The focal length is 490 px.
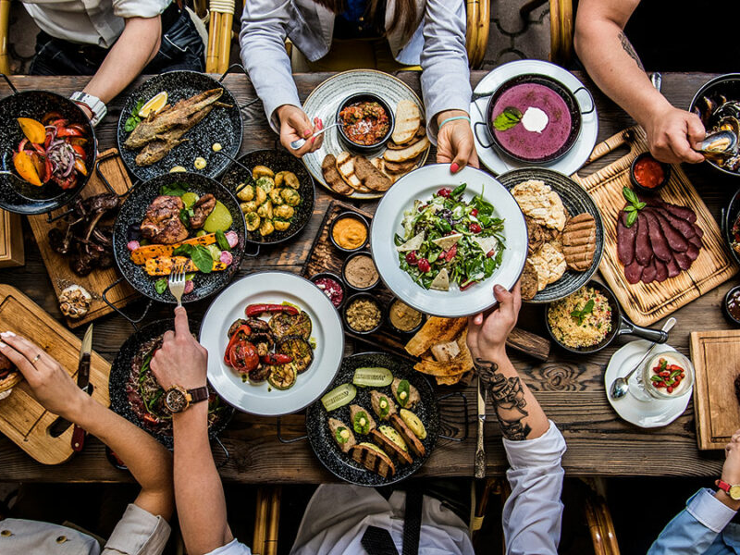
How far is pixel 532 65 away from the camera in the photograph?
2.59 metres

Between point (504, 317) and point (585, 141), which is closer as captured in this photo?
point (504, 317)

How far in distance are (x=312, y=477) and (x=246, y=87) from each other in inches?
79.0

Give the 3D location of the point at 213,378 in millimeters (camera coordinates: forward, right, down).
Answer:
(2150, -687, 444)

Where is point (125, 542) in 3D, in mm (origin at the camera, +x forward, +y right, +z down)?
(2119, -1057, 1145)

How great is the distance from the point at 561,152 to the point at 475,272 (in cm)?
82

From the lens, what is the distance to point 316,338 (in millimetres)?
2245

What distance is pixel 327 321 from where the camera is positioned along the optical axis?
2.22 meters

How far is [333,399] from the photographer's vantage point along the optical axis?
233 centimetres

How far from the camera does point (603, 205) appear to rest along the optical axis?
2474 millimetres

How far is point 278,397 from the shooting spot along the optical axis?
217 centimetres

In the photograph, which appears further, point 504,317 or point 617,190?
point 617,190

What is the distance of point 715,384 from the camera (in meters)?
2.38

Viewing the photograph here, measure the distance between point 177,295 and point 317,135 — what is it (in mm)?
969

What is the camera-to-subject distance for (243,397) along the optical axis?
2.17 m

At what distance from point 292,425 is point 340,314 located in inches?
22.8

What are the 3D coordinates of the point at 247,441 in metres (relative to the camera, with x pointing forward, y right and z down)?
(2.32, -0.58, 0.78)

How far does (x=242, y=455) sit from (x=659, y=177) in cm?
246

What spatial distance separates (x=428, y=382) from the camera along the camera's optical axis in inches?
92.3

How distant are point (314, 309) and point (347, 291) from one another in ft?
0.73
